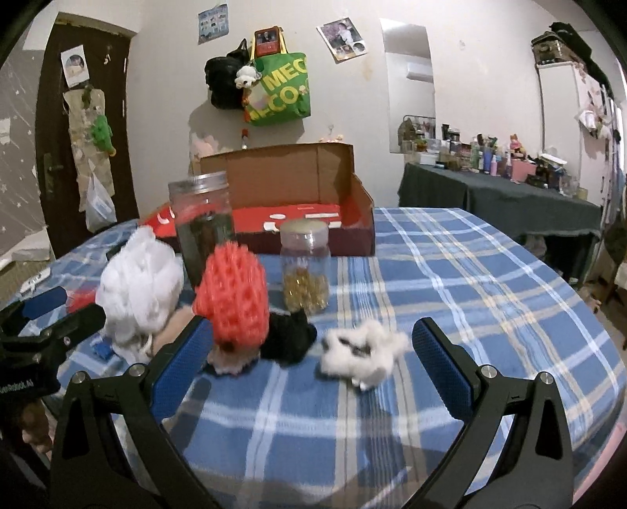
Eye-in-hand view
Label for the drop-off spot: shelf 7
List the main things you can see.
Jars, an open box, bath puffs, scrunchies, a green bag, a mirror, a door.
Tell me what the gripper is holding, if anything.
Nothing; its jaws are open.
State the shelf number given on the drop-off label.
The drop-off label gives shelf 7.
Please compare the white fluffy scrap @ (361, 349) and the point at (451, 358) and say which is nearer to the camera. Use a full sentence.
In the comparison between the white fluffy scrap @ (361, 349) and the point at (451, 358), the closer to the camera is the point at (451, 358).
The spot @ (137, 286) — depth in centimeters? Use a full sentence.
The camera is separated from the spot @ (137, 286) by 14.6 centimeters.
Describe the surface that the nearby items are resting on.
A blue and white checked cloth.
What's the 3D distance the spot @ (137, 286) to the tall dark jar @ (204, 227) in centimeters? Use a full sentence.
The real-world distance between the spot @ (137, 286) and the tall dark jar @ (204, 227) is approximately 7.5 centimeters.
